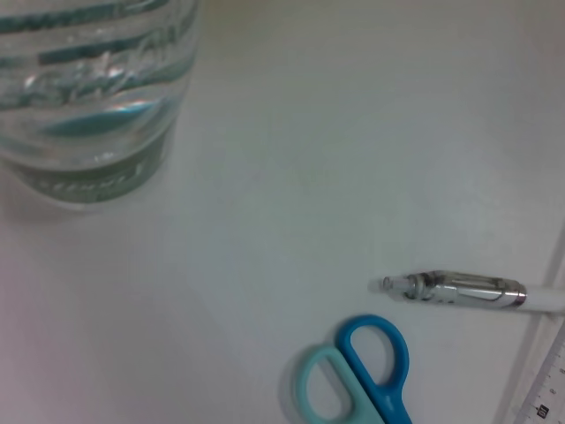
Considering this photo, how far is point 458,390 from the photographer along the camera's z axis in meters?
0.24

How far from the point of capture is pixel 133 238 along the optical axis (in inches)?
8.45

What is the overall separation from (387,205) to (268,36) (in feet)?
0.30

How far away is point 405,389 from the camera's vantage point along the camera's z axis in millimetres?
235

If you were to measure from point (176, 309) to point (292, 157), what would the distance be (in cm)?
8.1

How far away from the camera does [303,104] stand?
24.1 cm

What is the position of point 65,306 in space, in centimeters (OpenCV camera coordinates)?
(-8.0, 3.5, 20.5)

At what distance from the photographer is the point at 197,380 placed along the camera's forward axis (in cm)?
21.4

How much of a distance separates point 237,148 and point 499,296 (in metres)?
0.14

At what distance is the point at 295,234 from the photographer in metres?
0.23

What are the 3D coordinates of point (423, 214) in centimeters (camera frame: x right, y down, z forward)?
(6.8, 0.0, 24.8)

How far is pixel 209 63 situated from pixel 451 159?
121 mm

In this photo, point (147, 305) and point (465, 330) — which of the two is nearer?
point (147, 305)

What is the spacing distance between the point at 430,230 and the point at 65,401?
0.17 m

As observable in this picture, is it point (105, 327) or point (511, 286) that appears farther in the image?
point (511, 286)

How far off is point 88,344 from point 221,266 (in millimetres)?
58

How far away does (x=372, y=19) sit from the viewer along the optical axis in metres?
0.26

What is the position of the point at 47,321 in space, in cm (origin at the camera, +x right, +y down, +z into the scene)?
(-8.6, 4.0, 20.3)

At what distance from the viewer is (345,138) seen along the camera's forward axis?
0.24 m

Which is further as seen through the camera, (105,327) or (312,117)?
(312,117)

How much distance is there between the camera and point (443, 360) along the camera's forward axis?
0.791ft
